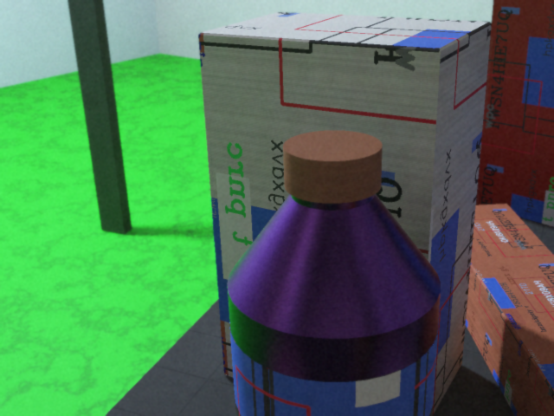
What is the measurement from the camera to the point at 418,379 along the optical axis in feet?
0.70

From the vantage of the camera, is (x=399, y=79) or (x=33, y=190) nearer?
(x=399, y=79)

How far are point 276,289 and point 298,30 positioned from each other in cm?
12.4

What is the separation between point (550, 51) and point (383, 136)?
262mm

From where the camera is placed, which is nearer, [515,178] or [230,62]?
[230,62]

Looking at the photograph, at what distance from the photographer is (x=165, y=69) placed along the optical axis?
4077mm

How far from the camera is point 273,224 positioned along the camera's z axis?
0.22 meters

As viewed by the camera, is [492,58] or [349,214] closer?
[349,214]

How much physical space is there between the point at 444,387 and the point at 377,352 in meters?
0.15

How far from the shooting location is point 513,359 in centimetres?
31.7

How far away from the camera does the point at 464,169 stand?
0.959 feet

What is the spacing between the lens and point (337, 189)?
20.0 centimetres

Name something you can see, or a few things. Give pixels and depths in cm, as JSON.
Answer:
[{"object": "bottle", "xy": [333, 295], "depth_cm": 19.9}]

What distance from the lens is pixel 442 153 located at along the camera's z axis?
0.26 metres

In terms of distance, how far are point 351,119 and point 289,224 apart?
0.07m

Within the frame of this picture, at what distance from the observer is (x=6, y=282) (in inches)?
68.85

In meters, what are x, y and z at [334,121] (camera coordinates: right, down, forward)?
(0.022, -0.033, 0.269)

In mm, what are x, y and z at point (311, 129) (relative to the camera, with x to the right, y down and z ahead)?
(14, -31, 275)
